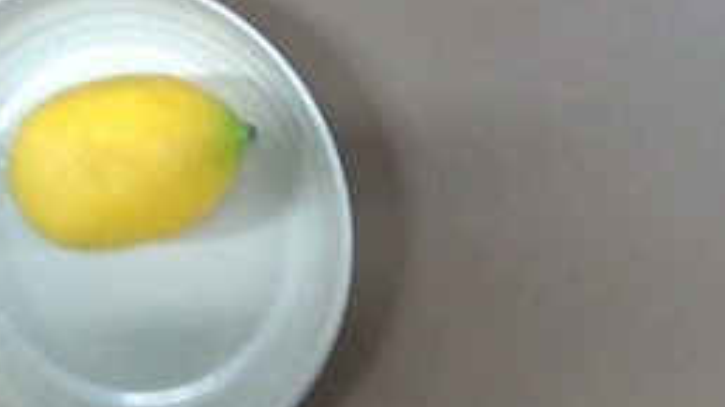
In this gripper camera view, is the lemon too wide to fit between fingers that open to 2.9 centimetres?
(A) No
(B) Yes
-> B
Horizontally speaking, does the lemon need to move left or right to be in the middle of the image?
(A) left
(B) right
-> B
